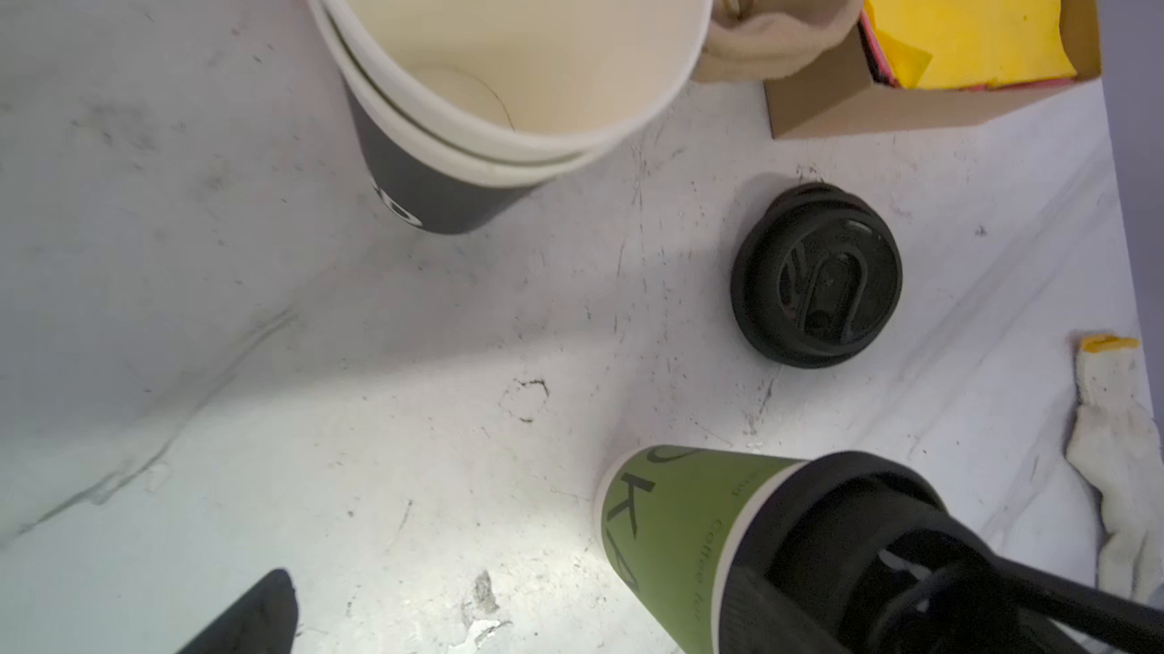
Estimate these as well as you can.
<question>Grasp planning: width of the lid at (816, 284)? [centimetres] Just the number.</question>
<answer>8.3</answer>
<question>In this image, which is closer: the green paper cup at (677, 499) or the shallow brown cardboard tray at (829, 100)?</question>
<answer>green paper cup</answer>
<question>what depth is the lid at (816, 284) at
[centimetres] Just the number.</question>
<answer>23.7</answer>
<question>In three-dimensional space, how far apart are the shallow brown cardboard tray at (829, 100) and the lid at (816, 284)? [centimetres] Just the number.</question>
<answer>9.0</answer>
